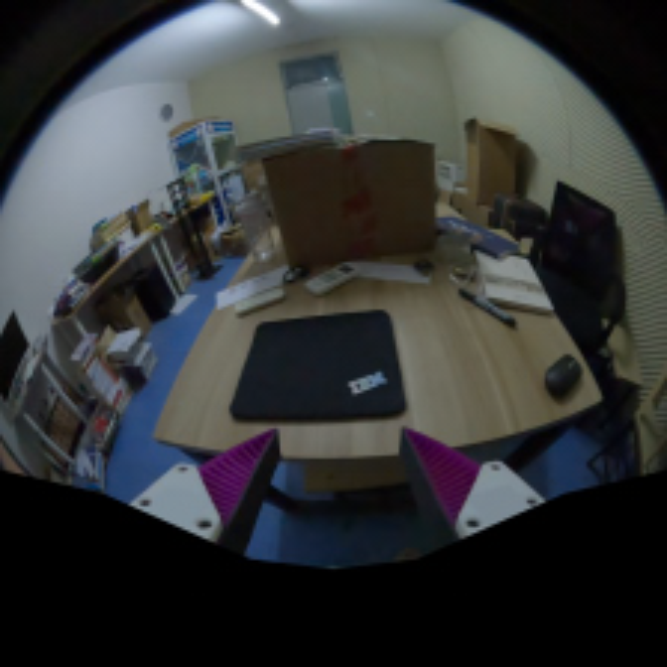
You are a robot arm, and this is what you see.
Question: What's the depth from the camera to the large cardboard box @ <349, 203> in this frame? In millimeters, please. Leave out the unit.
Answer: 564

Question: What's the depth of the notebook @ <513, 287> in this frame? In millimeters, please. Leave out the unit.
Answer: 470

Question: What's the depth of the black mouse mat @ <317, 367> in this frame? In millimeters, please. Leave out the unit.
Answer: 403

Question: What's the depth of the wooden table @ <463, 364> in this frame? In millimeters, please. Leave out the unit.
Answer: 369

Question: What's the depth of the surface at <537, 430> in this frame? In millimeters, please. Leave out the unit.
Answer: 269

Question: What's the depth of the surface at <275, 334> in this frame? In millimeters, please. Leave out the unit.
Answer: 477

